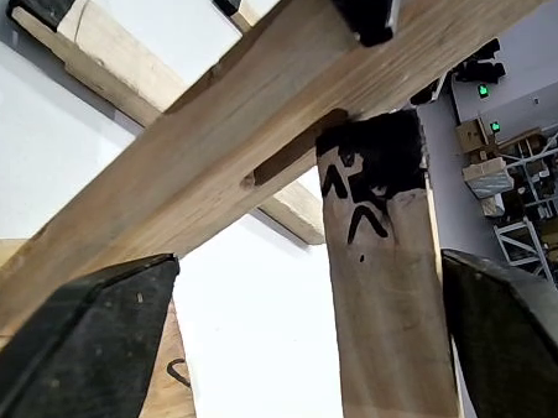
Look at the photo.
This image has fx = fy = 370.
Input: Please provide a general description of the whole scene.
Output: Several pieces of wood are seen close up against a white surface, with dark gripper fingers at the left and right edges. One piece runs diagonally and has a slot cut into it, while another has a blackened end and hand-drawn black marks. Metal shelving and cardboard boxes appear in the background at the right.
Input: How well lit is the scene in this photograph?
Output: Brightly lit
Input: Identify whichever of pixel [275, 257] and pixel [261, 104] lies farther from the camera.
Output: Pixel [275, 257]
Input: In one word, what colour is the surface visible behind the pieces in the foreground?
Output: White
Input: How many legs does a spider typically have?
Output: A spider typically has eight legs.
